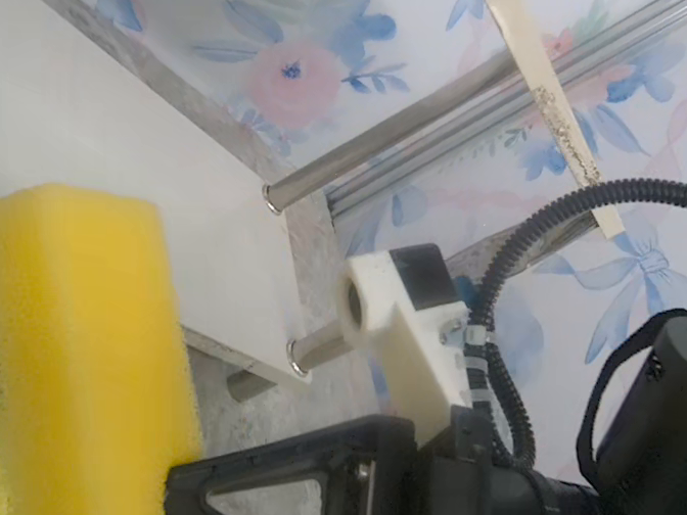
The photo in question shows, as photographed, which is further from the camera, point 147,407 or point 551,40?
point 551,40

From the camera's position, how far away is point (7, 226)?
0.203m

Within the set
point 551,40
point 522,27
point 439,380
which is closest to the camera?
point 439,380

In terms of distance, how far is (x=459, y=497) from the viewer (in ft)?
0.739

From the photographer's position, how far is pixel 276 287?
2.005 ft

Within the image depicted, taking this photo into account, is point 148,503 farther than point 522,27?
No

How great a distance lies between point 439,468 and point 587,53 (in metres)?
0.829

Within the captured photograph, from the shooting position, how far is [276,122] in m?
0.909

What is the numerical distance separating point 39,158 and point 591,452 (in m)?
0.338

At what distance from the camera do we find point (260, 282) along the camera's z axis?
0.593 m

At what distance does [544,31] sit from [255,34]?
0.390 metres

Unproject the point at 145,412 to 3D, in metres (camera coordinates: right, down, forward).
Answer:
(-0.063, 0.046, 0.230)

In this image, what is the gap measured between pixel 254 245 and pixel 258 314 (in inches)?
2.75

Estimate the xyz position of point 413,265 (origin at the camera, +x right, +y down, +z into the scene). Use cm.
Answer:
(3.1, 0.3, 29.9)

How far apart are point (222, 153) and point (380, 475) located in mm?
433

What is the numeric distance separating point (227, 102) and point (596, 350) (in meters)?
0.538

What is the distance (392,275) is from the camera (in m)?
0.295

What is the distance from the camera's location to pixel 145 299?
0.243 metres

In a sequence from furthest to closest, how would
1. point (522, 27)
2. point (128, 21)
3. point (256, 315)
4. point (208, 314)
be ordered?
point (128, 21) > point (256, 315) > point (208, 314) > point (522, 27)

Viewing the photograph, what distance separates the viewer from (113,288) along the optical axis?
0.227 metres

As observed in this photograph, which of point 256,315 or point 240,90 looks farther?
point 240,90

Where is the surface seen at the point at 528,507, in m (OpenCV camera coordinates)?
(0.068, 0.084, 0.252)

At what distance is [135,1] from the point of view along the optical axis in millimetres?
710
